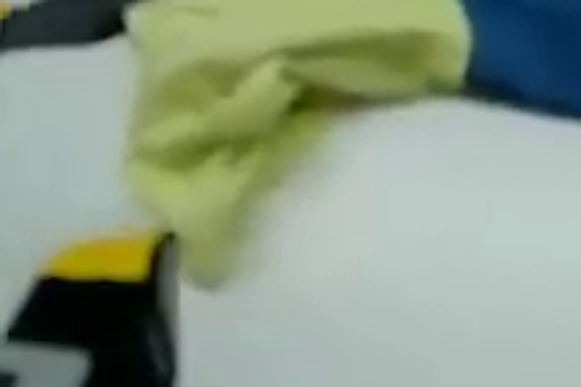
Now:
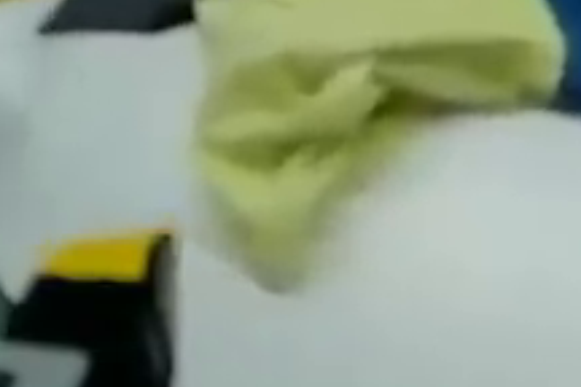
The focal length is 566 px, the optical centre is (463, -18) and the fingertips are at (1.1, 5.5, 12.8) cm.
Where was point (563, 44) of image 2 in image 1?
[470, 33]
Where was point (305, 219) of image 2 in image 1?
[227, 217]
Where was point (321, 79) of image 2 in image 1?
[235, 80]
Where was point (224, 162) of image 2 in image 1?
[154, 167]
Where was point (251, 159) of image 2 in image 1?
[178, 163]
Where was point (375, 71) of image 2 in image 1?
[286, 68]
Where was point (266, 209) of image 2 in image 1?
[190, 210]
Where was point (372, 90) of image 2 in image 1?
[284, 87]
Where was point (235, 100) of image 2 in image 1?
[162, 107]
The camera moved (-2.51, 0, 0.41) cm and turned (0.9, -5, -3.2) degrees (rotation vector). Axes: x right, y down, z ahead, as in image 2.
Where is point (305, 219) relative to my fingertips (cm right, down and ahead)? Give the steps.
Match in image 1: (227, 217)
Lens distortion: too large to triangulate
Depth by eye ~ 25.5 cm
Right of the camera ~ -7.8 cm
Down from the camera ~ 11.7 cm
From the fingertips = (right, down, depth) - fingertips = (-7.8, 11.7, 25.5) - (1.1, 5.5, 12.8) = (-8.9, 6.2, 12.7) cm
Between the fingers? no
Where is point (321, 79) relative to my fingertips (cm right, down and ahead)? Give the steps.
Match in image 1: (235, 80)
Lens distortion: too large to triangulate
Depth by eye ~ 30.3 cm
Right of the camera ~ -7.8 cm
Down from the camera ~ 5.4 cm
From the fingertips = (right, down, depth) - fingertips = (-7.8, 5.4, 30.3) - (1.1, 5.5, 12.8) = (-8.9, -0.1, 17.5) cm
Between the fingers? no
